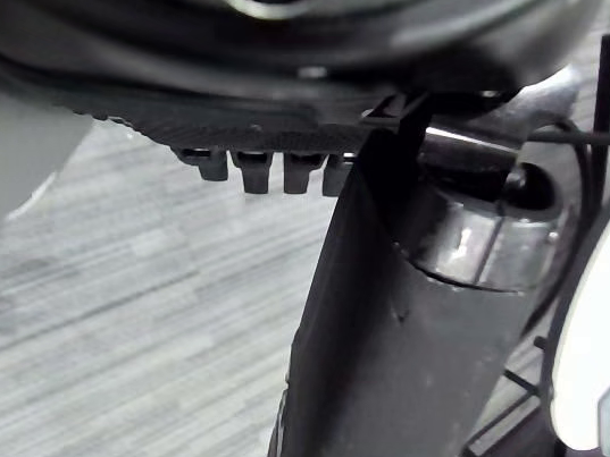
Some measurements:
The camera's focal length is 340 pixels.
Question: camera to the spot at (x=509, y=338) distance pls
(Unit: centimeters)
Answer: 5.7 centimeters from the camera.

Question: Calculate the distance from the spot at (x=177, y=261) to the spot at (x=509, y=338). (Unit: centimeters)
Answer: Somewhere around 62.6 centimeters.

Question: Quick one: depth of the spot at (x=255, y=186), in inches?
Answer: The spot at (x=255, y=186) sits about 5.6 inches away.

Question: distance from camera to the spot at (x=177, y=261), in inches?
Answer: Its depth is about 24.4 inches.

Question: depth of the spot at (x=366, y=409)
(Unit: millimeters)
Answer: I'd say 61 millimeters.

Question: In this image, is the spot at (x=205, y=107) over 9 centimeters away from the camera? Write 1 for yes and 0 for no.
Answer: 0

